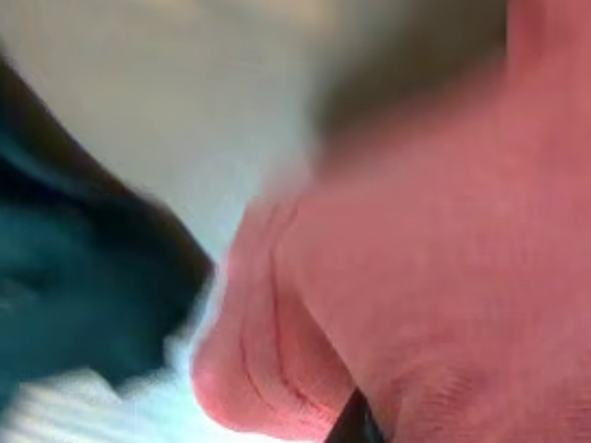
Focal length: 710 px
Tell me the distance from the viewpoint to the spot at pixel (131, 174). Close to 268 millimetres.
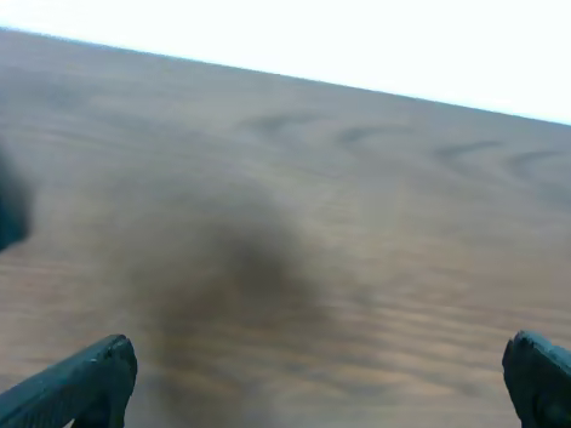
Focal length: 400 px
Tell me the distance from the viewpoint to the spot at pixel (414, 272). Close to 334 millimetres.
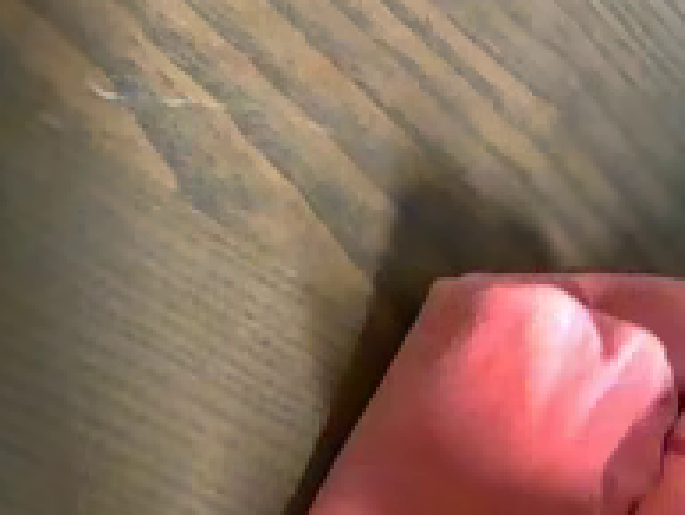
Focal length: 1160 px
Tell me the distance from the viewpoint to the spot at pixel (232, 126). Close to 238 millimetres.
